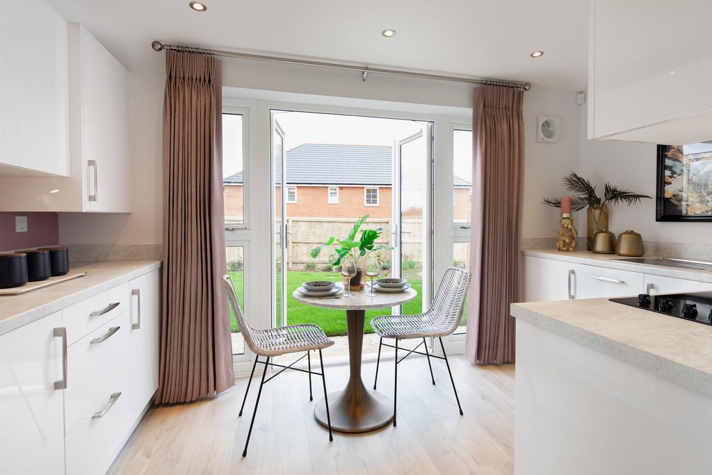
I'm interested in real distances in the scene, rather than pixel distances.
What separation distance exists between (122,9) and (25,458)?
211 cm

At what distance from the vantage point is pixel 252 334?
7.52ft

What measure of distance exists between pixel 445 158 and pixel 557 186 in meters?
1.05

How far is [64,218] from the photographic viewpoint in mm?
2496

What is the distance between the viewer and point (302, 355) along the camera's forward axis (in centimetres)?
342

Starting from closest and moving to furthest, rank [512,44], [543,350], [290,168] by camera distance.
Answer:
1. [543,350]
2. [512,44]
3. [290,168]

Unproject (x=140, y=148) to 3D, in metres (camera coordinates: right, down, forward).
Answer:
(-1.46, -0.60, 2.59)

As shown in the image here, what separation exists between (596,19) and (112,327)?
92.6 inches

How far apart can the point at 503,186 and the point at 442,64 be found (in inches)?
42.5

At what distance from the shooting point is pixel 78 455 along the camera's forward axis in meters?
1.48

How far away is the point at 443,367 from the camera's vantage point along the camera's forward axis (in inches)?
122

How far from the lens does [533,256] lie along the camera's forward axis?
3.16m

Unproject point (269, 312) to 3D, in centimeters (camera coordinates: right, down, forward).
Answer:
(-67, 58, 295)

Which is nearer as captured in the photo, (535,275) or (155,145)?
(155,145)

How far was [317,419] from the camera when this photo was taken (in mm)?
2283

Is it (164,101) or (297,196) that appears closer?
(164,101)

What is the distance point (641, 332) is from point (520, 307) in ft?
1.10

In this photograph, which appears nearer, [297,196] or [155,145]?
[155,145]

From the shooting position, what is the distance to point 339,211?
8047 mm

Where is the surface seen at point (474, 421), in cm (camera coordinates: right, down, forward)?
(71, 110, 229)

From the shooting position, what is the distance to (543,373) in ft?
3.68

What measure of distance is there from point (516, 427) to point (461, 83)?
8.74 feet

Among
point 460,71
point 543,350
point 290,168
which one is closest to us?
point 543,350
